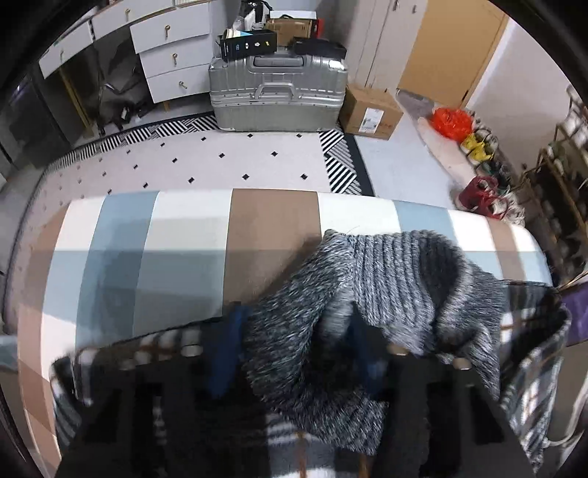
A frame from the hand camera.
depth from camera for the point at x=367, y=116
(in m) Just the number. 0.722
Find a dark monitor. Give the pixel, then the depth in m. can't see any dark monitor
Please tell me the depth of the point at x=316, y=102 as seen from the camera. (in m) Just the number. 0.666
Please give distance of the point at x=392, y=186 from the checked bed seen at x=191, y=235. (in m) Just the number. 0.736
